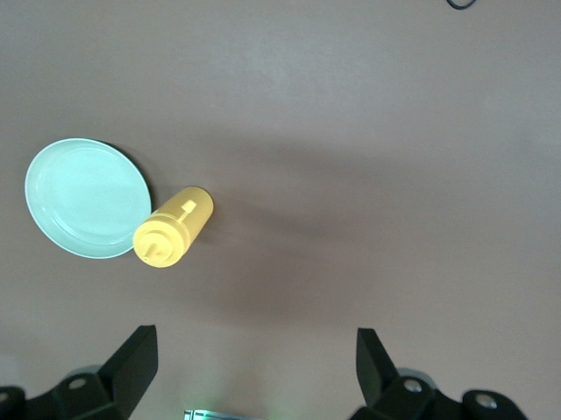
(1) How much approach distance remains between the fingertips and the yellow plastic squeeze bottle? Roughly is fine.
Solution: about 23 cm
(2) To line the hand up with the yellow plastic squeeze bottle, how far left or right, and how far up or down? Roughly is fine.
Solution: 13 cm left; 0 cm up
